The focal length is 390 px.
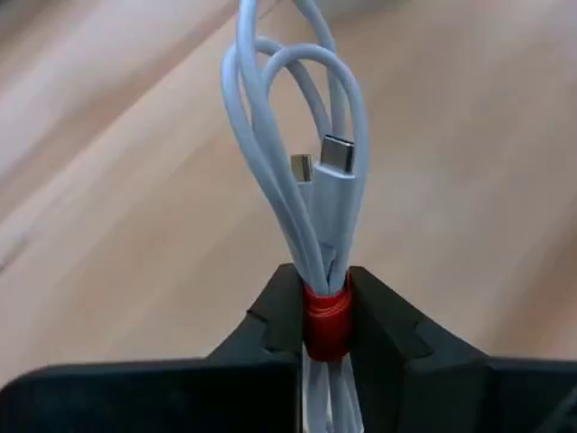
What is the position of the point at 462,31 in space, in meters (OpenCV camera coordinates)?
(0.108, -0.115, 0.238)

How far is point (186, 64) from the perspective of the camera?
22.8 cm

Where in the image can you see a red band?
[325,315]

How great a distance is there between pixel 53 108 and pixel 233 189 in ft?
0.365

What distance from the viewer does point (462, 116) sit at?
23.1cm

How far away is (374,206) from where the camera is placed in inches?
8.71

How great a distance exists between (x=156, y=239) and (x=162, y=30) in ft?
0.403

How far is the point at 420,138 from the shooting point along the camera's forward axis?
22.8 centimetres

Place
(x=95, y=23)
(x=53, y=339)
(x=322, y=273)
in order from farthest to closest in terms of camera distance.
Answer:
1. (x=95, y=23)
2. (x=53, y=339)
3. (x=322, y=273)

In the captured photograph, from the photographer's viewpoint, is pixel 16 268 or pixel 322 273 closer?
pixel 322 273

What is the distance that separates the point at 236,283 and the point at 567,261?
193 mm

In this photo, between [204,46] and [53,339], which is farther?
[204,46]

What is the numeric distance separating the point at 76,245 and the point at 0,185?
0.176ft

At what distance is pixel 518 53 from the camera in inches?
9.35

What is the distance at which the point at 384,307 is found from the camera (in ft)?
0.260

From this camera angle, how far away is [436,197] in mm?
223

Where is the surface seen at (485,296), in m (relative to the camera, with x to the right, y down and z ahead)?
(0.112, 0.046, 0.217)

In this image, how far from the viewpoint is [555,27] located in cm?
24.1
